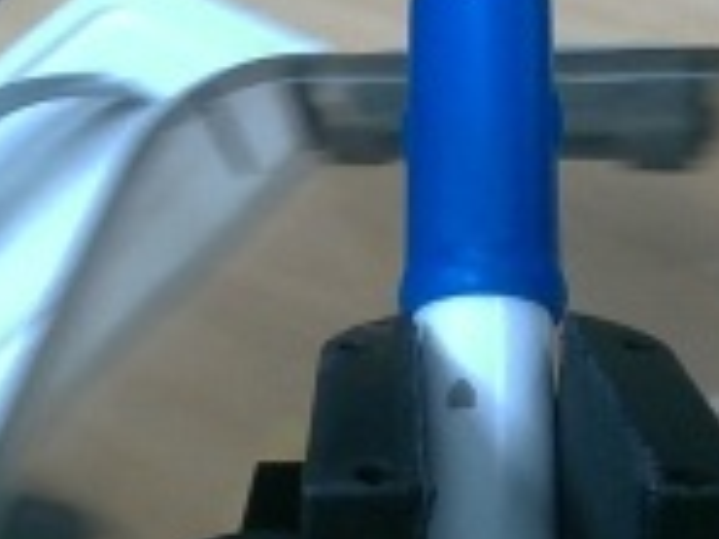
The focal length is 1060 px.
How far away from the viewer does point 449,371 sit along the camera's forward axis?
10.6 cm

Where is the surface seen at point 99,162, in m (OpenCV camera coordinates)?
(-0.107, -0.043, 0.444)

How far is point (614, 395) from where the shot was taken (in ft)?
0.29

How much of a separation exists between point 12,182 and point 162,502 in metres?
0.18

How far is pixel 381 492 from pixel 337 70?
0.19 meters

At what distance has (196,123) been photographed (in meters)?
0.26

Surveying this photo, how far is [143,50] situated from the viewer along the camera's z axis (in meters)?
0.48

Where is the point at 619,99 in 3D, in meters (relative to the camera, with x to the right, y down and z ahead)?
(0.057, -0.037, 0.232)

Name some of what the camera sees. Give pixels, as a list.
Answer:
- blue-capped marker (483,148)

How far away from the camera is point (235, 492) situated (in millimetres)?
336

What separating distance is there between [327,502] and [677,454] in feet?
0.09

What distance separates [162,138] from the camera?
0.847 ft

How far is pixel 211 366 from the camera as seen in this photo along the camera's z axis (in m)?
0.37

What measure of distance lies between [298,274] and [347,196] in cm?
3.8

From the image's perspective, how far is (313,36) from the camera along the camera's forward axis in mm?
463
